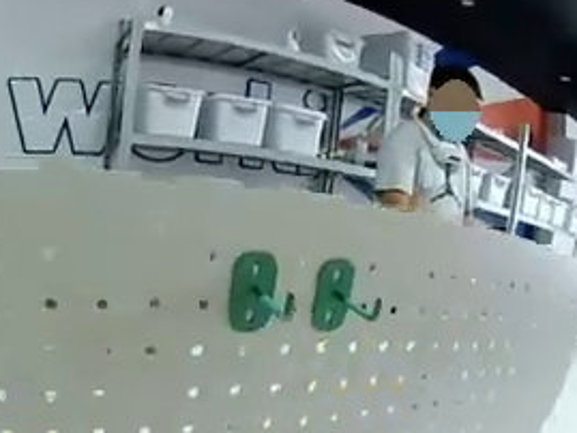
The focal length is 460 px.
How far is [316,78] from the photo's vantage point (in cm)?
283.9

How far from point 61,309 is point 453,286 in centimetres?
25.6

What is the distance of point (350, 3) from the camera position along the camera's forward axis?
3.10m

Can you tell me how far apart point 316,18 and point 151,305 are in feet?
10.32

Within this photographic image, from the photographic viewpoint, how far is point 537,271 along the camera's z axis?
363mm

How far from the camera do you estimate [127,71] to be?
1947mm

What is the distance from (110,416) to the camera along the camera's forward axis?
0.21 m

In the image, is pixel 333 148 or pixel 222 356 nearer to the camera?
pixel 222 356

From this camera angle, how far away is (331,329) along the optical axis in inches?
10.44

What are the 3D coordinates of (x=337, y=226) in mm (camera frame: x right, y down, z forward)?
(28, 5, 256)

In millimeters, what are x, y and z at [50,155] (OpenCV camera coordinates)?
(-1311, -404, 2326)

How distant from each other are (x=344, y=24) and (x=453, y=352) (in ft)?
10.40

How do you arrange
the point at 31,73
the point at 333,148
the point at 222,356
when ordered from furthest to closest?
1. the point at 333,148
2. the point at 31,73
3. the point at 222,356

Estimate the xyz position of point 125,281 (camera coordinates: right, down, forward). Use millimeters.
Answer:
(-78, 30, 206)

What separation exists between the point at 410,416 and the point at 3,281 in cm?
29.6

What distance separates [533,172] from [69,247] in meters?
4.44

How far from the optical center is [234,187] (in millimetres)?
225

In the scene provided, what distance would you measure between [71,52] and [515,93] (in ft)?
12.48

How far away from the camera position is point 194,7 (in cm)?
260.1

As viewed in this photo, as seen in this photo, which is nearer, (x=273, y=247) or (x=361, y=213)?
(x=273, y=247)

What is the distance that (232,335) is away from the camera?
23.7 cm

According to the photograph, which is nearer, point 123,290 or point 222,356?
point 123,290

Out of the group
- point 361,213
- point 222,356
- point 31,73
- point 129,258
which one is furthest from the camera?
point 31,73
